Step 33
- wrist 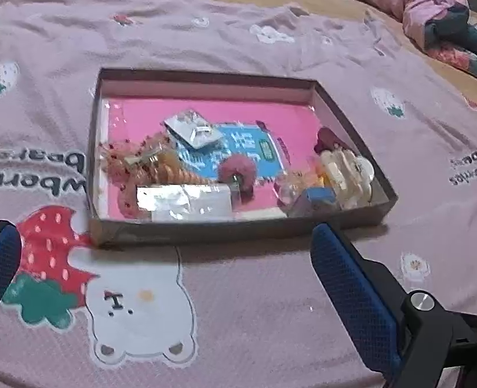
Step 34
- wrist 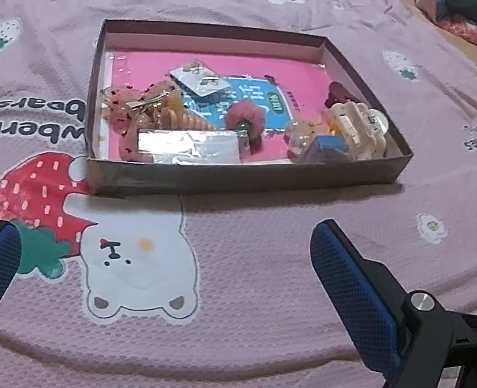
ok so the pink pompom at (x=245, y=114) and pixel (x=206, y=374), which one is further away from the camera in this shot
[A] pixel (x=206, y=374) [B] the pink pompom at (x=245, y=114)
[B]
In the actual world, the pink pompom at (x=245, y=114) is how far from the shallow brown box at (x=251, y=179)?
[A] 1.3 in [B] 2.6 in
[B]
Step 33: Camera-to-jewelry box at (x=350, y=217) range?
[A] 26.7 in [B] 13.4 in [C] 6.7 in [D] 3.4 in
[B]
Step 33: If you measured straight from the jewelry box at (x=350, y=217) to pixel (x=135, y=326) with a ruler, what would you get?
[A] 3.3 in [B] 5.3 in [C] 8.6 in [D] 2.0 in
[C]
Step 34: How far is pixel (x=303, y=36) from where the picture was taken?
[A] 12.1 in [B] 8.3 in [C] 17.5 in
[C]
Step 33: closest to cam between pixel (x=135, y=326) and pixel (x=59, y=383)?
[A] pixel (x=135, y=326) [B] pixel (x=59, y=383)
[B]
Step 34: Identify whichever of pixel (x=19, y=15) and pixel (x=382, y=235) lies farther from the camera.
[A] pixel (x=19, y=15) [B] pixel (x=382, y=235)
[A]
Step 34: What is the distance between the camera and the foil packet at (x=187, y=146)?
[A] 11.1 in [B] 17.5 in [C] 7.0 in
[A]
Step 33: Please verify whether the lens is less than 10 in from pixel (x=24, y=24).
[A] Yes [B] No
[B]
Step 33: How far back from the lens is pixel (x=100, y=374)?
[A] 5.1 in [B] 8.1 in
[B]
